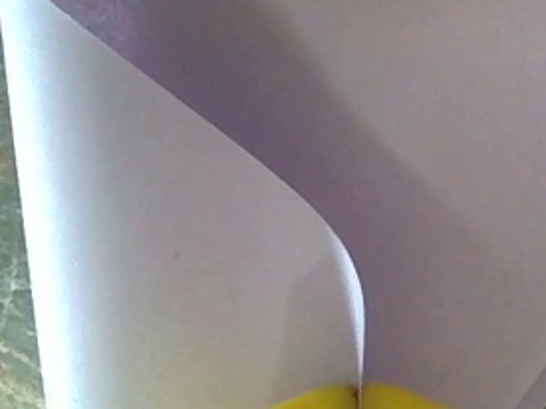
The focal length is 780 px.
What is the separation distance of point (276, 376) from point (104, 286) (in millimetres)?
28

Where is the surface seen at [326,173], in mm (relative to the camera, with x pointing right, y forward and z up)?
(8, 111, 4)

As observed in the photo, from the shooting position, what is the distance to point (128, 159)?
11.7 centimetres

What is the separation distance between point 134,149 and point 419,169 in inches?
1.65

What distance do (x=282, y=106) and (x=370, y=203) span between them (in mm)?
19

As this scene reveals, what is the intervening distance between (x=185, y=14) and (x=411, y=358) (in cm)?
5.9

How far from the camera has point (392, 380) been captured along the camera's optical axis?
0.360ft

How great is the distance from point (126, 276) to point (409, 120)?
0.154ft

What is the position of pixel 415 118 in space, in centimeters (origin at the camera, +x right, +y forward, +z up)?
(2.0, 10.8, 1.2)

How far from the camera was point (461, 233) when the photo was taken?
0.350 feet

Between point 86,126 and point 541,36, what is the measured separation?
0.07 metres

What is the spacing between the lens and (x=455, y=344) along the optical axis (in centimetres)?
10.8

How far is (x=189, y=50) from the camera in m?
0.11

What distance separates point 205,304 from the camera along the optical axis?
0.12 meters

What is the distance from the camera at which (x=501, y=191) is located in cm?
10.5

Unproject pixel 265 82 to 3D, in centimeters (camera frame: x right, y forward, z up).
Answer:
(-0.1, 11.2, 1.8)

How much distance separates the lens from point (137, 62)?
0.381ft

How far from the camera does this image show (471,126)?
10.6cm
